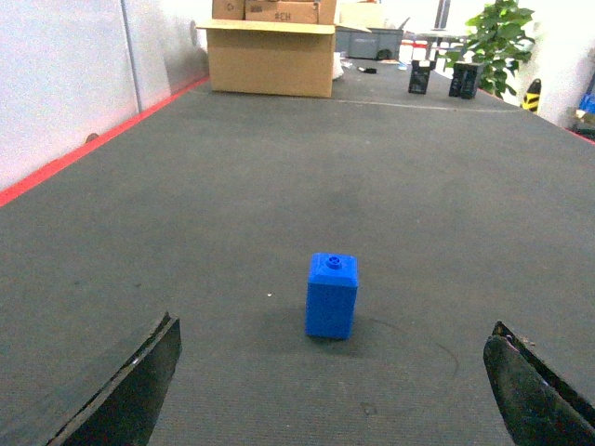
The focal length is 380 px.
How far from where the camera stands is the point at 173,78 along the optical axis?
1350mm

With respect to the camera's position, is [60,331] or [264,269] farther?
[264,269]

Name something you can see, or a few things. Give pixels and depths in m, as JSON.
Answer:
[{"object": "white wall", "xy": [57, 84], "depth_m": 0.757}]

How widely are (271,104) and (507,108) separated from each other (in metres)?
0.88

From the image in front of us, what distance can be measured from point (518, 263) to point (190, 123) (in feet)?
2.86

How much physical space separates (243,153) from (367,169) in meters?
0.28

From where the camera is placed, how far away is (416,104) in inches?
54.61

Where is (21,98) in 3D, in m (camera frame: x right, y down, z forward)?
(-0.507, -0.240, 0.670)

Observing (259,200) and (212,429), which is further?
(259,200)

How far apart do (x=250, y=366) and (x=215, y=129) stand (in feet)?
2.57

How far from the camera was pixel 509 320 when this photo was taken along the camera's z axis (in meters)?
0.40

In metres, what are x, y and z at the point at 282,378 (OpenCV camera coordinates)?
(-0.020, 0.128, 0.328)

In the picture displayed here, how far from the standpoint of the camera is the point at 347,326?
1.181ft

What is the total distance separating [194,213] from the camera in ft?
1.91

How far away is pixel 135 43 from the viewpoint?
1.06 meters

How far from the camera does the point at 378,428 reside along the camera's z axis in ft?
0.96

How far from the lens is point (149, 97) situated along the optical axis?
3.831 ft

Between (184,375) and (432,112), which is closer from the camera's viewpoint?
(184,375)
